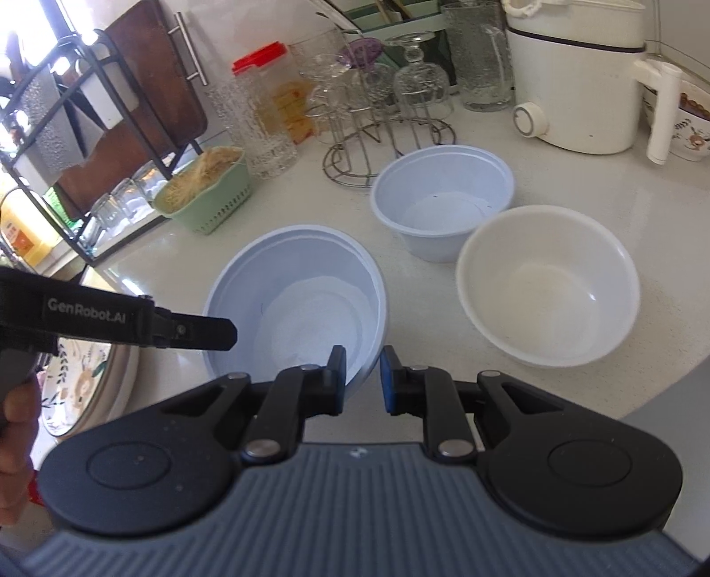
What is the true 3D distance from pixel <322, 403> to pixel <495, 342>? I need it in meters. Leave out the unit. 0.107
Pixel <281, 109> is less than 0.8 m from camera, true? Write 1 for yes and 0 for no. 1
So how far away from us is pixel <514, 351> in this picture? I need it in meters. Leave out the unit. 0.155
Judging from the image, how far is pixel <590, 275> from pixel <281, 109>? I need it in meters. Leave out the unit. 0.457
